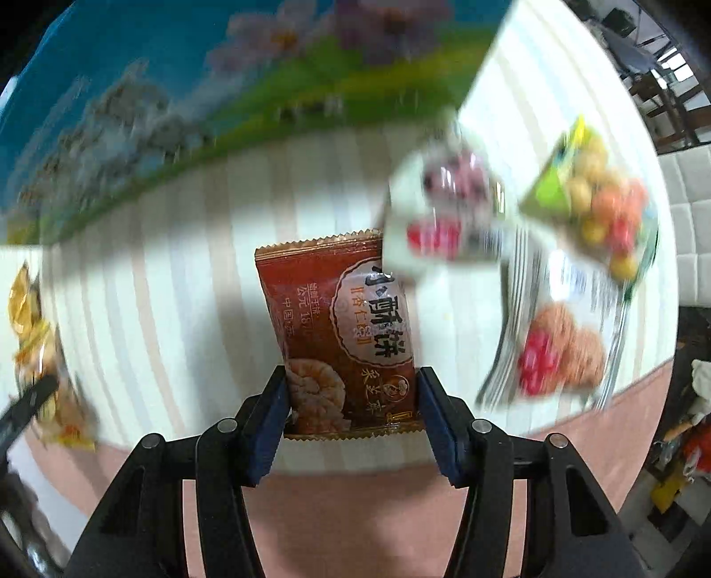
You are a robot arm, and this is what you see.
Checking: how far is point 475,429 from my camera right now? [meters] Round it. About 0.07 m from the camera.
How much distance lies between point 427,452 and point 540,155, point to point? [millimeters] Somewhere around 178 mm.
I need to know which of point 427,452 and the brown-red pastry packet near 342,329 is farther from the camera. Looks like point 427,452.
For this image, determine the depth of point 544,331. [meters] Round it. Looks like 0.11 m.
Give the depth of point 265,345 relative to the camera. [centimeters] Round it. 13 cm, roughly.
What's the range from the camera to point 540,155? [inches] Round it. The depth is 4 in.
